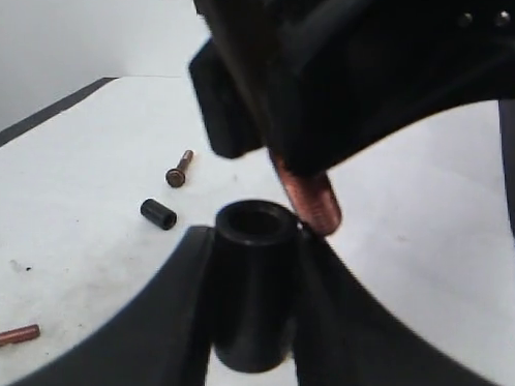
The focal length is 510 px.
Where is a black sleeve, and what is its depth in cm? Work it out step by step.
Pixel: (252, 264)
Edge pixels: (244, 373), (258, 199)
Size in the image = sqrt((258 - 244)**2 + (373 - 199)**2) = 175 px
True size ~ 3.7 cm
Distance = focal length * true size / size in the image = 510 * 3.7 / 175 = 10.8 cm
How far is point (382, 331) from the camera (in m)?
0.075
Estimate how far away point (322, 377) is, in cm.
8.5
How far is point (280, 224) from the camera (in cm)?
10.9
